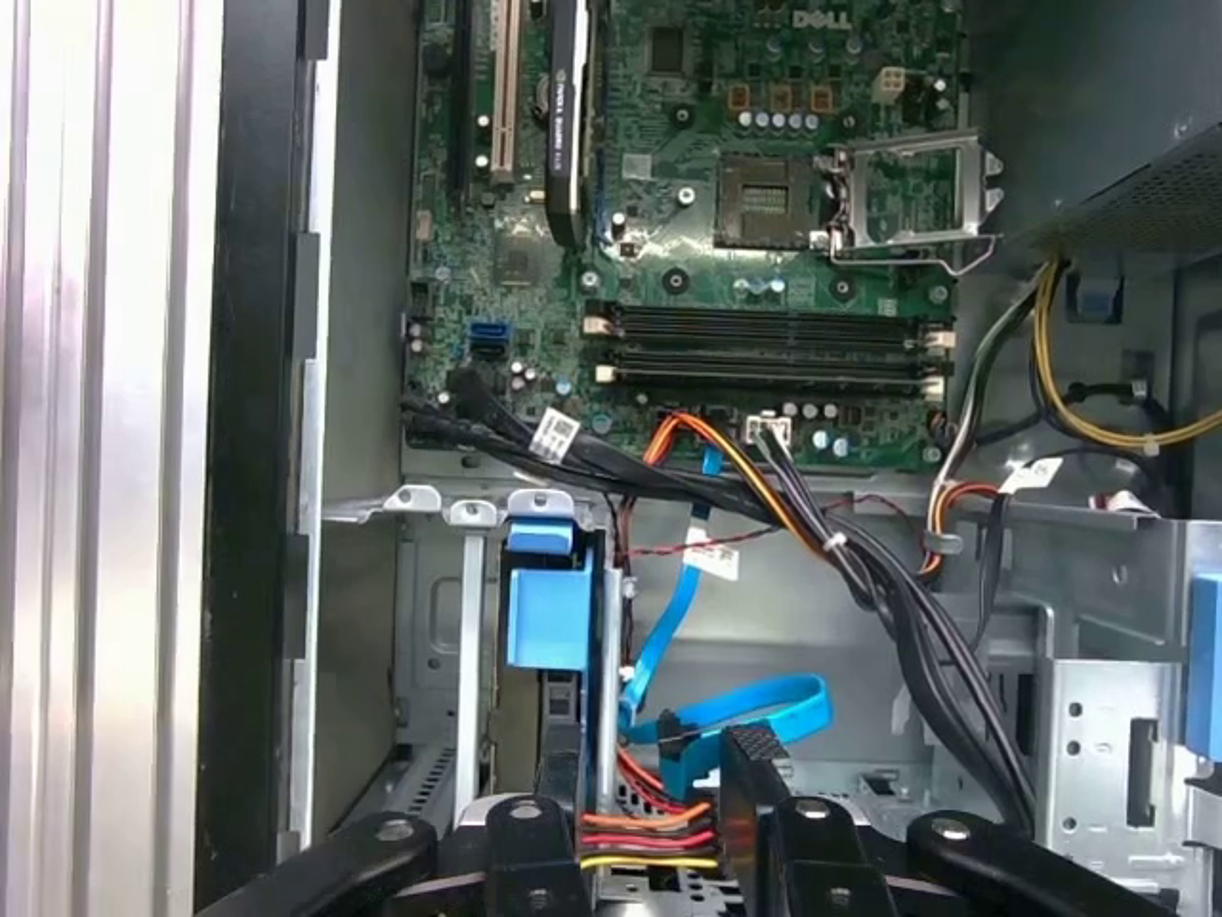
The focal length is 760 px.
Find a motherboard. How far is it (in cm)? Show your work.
Pixel: (631, 195)
Edges: (411, 234), (936, 234)
Size in the image = 936 - 411 = 525 px
True size: about 22.8 cm
Depth = focal length * true size / size in the image = 760 * 22.8 / 525 = 33.0 cm
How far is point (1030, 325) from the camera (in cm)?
34.6
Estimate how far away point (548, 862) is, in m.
0.10
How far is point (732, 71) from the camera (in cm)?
34.0
